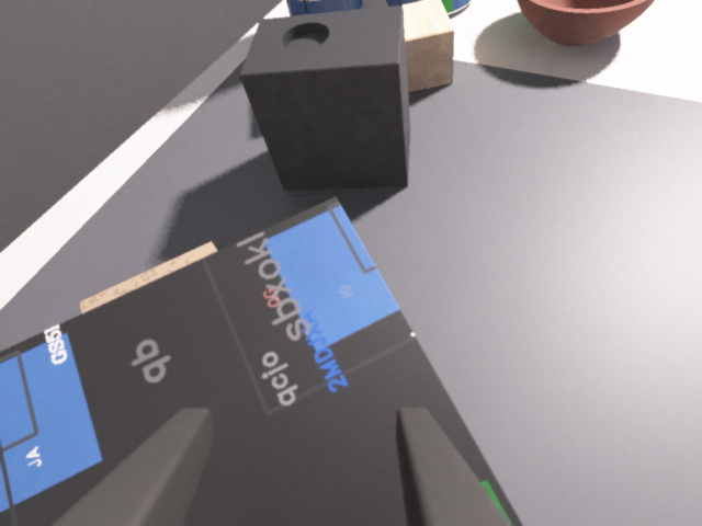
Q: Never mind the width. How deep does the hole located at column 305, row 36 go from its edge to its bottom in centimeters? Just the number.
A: 0.6
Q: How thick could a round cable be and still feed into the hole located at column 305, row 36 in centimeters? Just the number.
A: 2.2
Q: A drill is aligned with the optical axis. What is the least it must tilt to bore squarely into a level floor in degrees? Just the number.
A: 35
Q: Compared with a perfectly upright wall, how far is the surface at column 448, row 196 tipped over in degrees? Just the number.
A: 90
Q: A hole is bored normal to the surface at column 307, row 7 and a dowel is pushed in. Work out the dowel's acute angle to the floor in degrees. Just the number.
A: 0
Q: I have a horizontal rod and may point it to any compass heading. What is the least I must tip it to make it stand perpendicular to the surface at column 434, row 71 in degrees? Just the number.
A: 0
